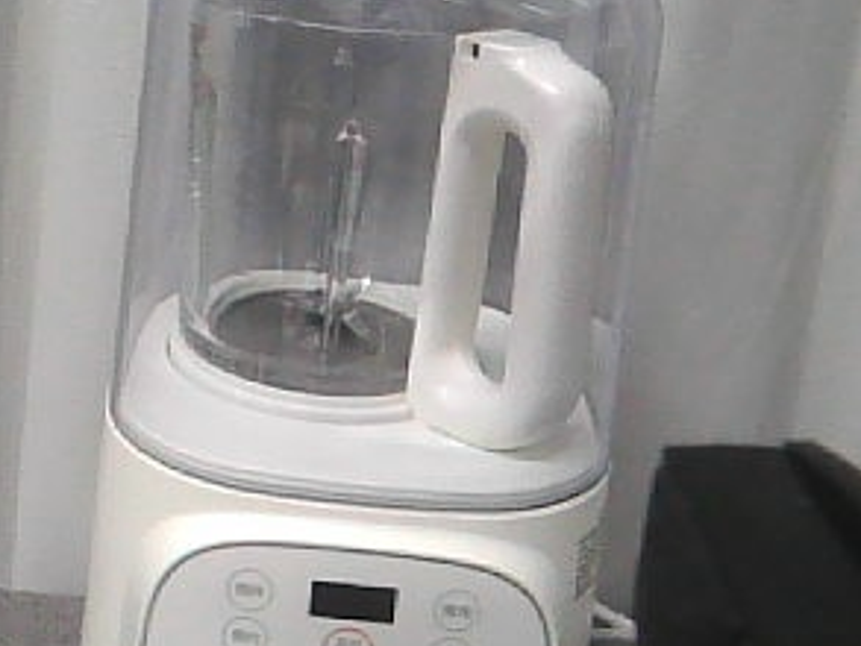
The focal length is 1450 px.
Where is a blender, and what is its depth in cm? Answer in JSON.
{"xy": [351, 538], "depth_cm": 50.4}
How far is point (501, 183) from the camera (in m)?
0.537
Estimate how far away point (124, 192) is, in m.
0.664
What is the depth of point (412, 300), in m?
0.566
